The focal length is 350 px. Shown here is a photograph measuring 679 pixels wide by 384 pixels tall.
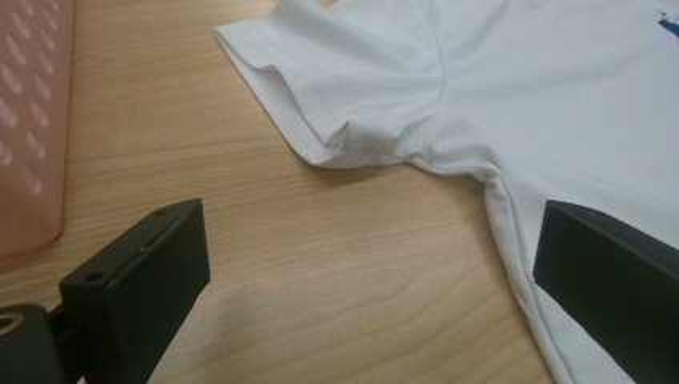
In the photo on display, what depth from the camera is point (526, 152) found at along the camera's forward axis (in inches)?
6.54

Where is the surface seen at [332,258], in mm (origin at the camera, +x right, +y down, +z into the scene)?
(-3, 25, 130)

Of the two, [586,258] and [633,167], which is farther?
[633,167]

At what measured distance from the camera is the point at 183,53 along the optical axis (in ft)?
0.593

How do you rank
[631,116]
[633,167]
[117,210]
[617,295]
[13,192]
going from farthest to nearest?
[631,116] → [633,167] → [117,210] → [13,192] → [617,295]

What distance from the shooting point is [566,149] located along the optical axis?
0.558 feet

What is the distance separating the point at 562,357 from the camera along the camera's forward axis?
11.8 centimetres

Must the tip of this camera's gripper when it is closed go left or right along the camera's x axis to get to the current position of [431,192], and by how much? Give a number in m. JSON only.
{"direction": "right", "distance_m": 0.030}

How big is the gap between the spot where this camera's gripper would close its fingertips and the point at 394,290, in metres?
0.032

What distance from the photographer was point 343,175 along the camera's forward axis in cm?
15.0

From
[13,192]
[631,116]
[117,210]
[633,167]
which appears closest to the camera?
[13,192]

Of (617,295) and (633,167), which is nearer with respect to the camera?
(617,295)

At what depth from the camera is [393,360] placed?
0.113 m

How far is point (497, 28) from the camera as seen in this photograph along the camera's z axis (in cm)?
22.1

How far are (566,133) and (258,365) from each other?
0.582ft

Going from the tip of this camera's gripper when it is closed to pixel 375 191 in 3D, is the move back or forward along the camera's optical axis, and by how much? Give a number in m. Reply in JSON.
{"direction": "forward", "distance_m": 0.033}

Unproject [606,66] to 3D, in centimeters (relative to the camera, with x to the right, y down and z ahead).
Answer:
(16.2, -7.7, 21.0)

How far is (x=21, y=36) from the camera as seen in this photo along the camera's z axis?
5.12 inches

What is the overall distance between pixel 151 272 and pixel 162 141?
0.099 m

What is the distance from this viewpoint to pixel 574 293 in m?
0.081

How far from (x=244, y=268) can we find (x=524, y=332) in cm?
10.2

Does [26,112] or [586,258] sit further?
[26,112]

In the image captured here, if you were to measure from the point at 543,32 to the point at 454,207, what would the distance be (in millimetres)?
158

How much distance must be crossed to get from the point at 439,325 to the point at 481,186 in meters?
0.065

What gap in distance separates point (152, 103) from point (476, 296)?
0.162 metres

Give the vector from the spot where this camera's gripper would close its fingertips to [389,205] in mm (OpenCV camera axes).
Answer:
(11, -2, 30)

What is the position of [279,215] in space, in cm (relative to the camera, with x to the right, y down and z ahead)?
(-2.4, 0.9, 13.7)
